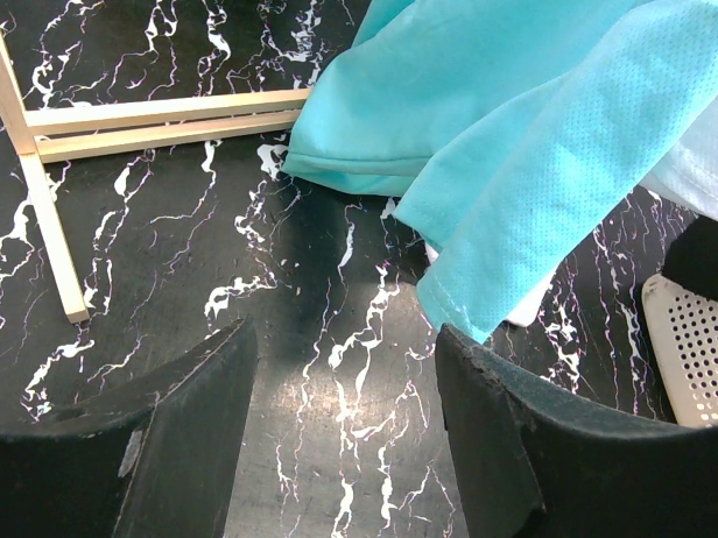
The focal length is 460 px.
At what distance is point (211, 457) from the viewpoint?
0.10 metres

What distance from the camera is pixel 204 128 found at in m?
0.39

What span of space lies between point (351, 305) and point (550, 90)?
0.833 ft

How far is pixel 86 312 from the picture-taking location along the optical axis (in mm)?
303

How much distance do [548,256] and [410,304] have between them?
270 millimetres

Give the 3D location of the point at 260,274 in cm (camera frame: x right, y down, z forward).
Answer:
(-8.2, 0.4, 38.1)

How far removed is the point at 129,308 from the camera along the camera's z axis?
1.087 feet

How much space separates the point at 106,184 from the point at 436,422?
1.102 ft

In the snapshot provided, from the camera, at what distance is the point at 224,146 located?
41.2 centimetres

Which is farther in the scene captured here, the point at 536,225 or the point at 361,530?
the point at 361,530

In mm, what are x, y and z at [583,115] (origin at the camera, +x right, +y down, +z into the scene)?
(71, -48, 144)

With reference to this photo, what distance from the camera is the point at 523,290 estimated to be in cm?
16.6

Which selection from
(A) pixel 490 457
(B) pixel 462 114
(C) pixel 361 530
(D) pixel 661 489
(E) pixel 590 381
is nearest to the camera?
(D) pixel 661 489

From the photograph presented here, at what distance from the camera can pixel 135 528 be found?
0.07 meters

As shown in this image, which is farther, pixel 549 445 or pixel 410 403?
pixel 410 403

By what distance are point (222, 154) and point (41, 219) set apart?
15.5cm

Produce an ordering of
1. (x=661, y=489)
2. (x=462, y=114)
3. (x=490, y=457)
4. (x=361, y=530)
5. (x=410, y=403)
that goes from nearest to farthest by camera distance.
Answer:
(x=661, y=489) < (x=490, y=457) < (x=462, y=114) < (x=361, y=530) < (x=410, y=403)

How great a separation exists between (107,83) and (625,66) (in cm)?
40.5

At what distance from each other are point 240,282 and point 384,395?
152 mm

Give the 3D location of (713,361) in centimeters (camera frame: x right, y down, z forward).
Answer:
(35.4, 9.2, 45.6)

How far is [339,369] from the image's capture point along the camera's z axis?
1.234ft

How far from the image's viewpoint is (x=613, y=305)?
53.2 cm

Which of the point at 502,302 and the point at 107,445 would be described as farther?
the point at 502,302
